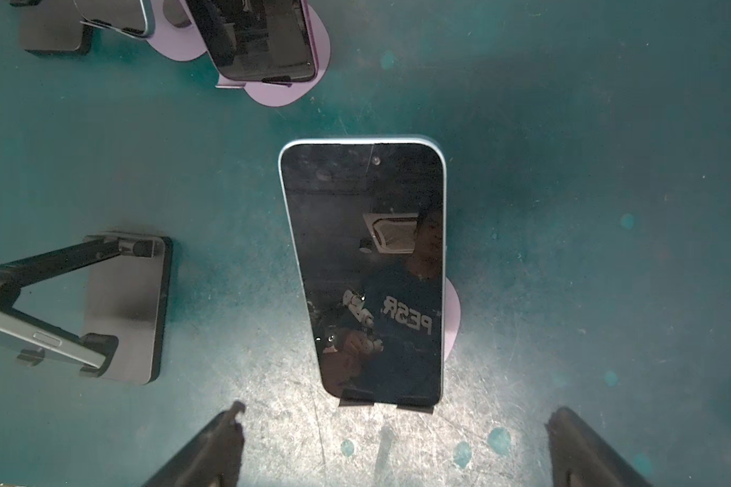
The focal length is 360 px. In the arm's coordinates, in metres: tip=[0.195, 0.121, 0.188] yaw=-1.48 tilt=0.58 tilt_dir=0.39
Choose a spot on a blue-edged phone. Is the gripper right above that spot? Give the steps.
Blue-edged phone: pixel (364, 272)
Spot straight below the gripper: (425, 347)
Gap right in the picture ≈ -0.026 m
Gap up in the picture ≈ 0.036 m
Picture right, in the arm's axes = (cos(yaw), sin(yaw)) = (cos(-1.48), sin(-1.48)) = (0.091, -0.996)
Picture up, in the arm's axes = (-sin(yaw), cos(yaw)) = (0.996, 0.091)
Move = gap right · picture right + gap up · picture up = -0.026 · (0.091, -0.996) + 0.036 · (0.996, 0.091) = (0.033, 0.029) m
New position = tip + move = (0.195, 0.121) + (0.033, 0.029) = (0.228, 0.150) m
Length of the move = √(0.033² + 0.029²) = 0.044 m
Lined up (within 0.02 m)? 0.044 ≥ 0.02, so no
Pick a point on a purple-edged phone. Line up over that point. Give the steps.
Purple-edged phone: pixel (254, 0)
Spot straight below the gripper: (425, 347)
Gap right in the picture ≈ -0.097 m
Gap up in the picture ≈ 0.182 m
Picture right, in the arm's axes = (cos(yaw), sin(yaw)) = (cos(-1.48), sin(-1.48)) = (0.091, -0.996)
Picture up, in the arm's axes = (-sin(yaw), cos(yaw)) = (0.996, 0.091)
Move = gap right · picture right + gap up · picture up = -0.097 · (0.091, -0.996) + 0.182 · (0.996, 0.091) = (0.172, 0.113) m
New position = tip + move = (0.195, 0.121) + (0.172, 0.113) = (0.367, 0.234) m
Length of the move = √(0.172² + 0.113²) = 0.206 m
Lined up already (within 0.02 m)? 0.206 ≥ 0.02, so no
